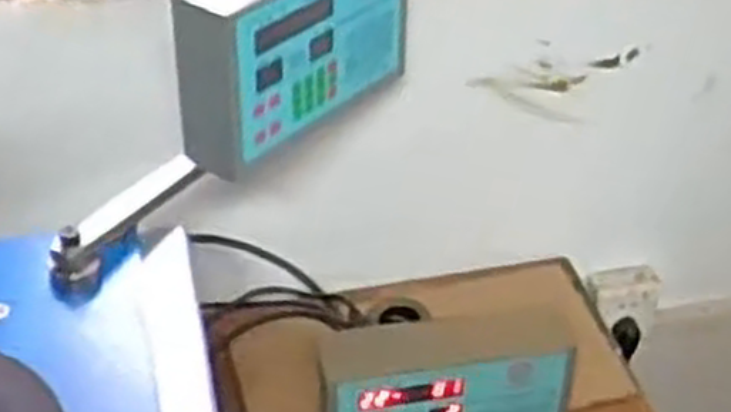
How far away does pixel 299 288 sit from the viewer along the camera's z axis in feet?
3.96

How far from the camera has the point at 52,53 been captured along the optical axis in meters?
1.02

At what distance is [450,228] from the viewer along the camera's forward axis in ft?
3.93

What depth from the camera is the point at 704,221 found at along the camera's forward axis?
135.3cm

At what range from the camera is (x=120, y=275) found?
3.003 ft

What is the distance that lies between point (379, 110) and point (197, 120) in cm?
26.9

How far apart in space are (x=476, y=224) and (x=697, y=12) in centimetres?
32.0

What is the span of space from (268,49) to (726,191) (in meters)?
0.70

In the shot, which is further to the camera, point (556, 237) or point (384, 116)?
point (556, 237)

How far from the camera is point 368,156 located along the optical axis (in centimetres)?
113.8

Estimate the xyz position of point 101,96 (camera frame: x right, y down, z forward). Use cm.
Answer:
(-23.7, -10.0, 105.0)

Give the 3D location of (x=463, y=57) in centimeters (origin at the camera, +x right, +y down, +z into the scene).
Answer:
(9.7, -14.6, 110.2)

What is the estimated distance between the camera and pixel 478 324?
1.07m

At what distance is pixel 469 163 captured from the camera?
116.5cm

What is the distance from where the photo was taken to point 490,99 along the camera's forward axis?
1132 millimetres

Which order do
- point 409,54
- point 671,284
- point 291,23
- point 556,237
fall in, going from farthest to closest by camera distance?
point 671,284 → point 556,237 → point 409,54 → point 291,23

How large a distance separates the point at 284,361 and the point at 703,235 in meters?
0.56

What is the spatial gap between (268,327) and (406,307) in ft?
0.45

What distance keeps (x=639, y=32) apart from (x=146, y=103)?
48.8 centimetres

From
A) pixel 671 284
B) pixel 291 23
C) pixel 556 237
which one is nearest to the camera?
pixel 291 23

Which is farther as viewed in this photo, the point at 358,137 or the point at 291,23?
the point at 358,137

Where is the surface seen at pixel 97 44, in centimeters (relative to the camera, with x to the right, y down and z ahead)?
(-23.4, -14.3, 102.1)
